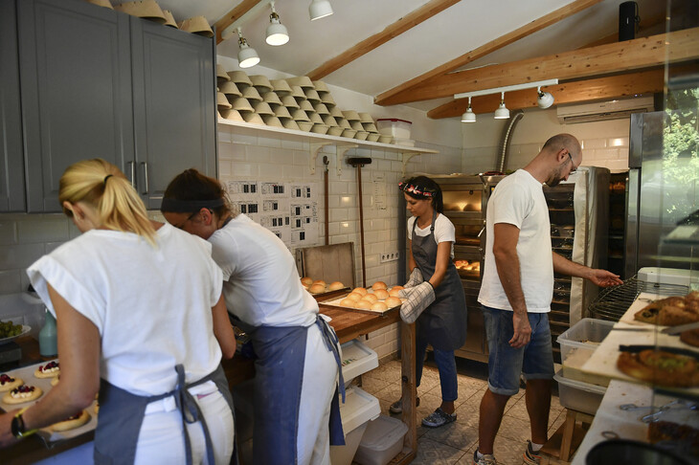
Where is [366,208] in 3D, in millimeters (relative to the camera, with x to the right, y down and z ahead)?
(163, -237, 4621)

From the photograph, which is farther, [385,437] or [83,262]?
[385,437]

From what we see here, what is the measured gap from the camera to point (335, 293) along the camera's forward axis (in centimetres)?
356

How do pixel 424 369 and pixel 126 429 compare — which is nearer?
pixel 126 429

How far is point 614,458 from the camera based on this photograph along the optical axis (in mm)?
939

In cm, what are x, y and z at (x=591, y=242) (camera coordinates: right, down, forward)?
(207, 9, 408)

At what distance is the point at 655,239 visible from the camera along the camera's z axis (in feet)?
12.0

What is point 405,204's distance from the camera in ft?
16.7

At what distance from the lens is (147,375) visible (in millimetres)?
1417

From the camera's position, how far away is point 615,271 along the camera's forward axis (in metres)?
4.68

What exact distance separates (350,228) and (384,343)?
129 centimetres

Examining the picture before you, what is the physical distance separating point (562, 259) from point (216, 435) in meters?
2.28

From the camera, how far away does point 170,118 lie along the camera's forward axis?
8.15 ft

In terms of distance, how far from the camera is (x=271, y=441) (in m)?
2.10

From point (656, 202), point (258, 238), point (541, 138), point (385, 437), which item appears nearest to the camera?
point (258, 238)

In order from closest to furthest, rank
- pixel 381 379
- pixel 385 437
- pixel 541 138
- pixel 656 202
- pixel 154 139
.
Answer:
1. pixel 154 139
2. pixel 385 437
3. pixel 656 202
4. pixel 381 379
5. pixel 541 138

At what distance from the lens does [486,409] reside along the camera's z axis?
9.10 feet

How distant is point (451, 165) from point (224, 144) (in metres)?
3.38

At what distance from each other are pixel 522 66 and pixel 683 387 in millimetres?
3717

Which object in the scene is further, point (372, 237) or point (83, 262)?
point (372, 237)

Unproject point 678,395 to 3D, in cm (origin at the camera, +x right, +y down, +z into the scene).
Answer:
(59, 29, 85)

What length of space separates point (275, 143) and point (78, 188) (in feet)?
7.69

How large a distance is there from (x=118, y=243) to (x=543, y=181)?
89.2 inches
